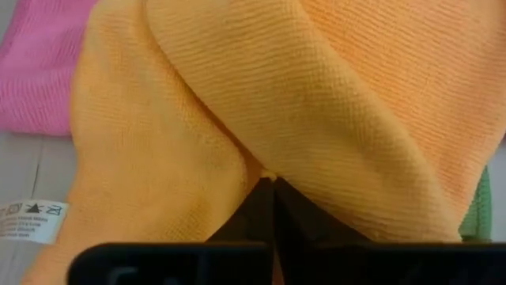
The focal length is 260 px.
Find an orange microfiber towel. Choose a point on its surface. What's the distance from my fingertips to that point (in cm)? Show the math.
Where the fingertips would meet: at (275, 187), depth ≈ 10.9 cm
Orange microfiber towel: at (236, 103), depth ≈ 10.1 cm
Forward = object depth - fingertip depth = 10.1 - 10.9 = -0.8 cm
Right of the fingertips ≈ -1.6 cm
Down from the fingertips ≈ -3.5 cm
Distance = √(forward² + right² + down²) = √((-0.8)² + (-1.6)² + (-3.5)²) = 3.9 cm
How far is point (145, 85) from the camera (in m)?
0.117
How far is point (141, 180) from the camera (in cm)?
12.4
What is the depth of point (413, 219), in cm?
8.4
